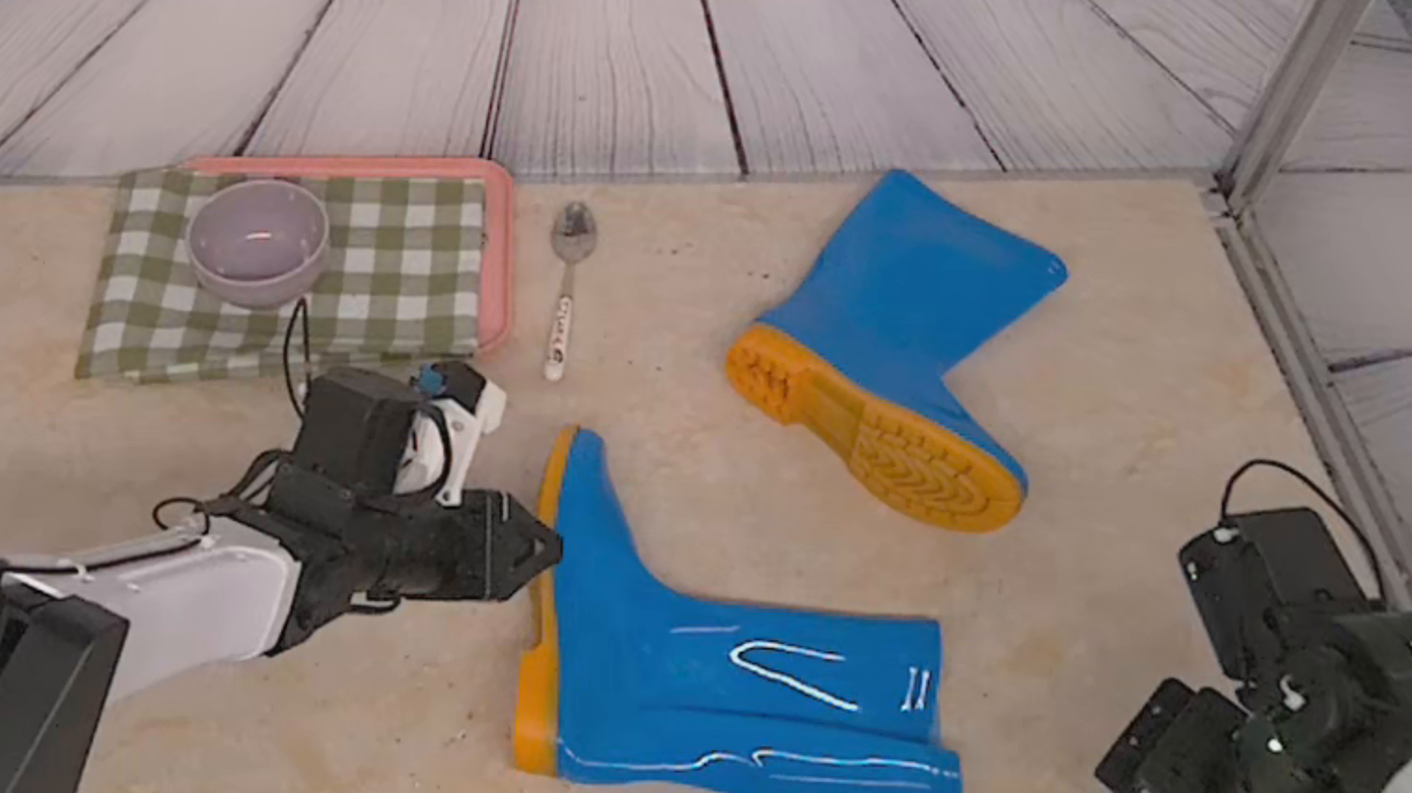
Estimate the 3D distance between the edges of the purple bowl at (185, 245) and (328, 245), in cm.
11.4
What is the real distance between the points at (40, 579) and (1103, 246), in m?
0.967
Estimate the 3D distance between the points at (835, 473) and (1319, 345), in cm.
46.4
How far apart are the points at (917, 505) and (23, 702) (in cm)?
68.3
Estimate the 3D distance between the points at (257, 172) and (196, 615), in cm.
67.1
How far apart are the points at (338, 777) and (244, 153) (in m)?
0.572
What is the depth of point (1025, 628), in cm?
96.1
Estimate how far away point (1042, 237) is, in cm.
119.9
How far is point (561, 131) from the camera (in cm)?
122.9
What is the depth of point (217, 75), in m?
1.184
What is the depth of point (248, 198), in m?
1.143
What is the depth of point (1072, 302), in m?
1.149
